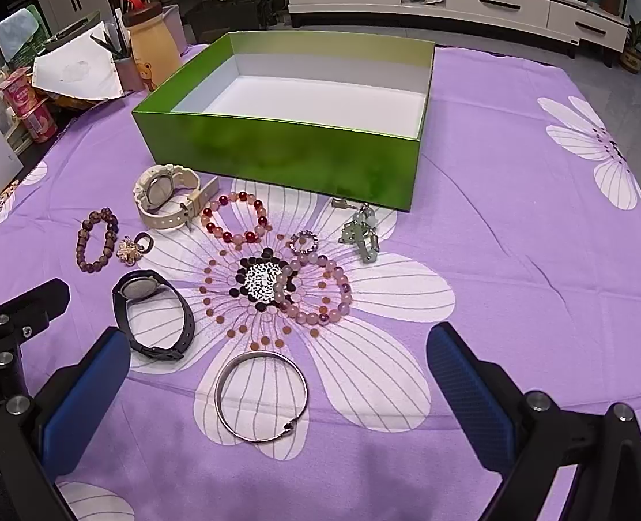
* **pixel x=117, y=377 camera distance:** 93 mm
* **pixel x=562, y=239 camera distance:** 264 mm
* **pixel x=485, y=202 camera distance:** 293 mm
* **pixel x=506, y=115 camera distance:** 369 mm
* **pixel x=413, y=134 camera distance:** 348 mm
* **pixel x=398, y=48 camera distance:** 355 mm
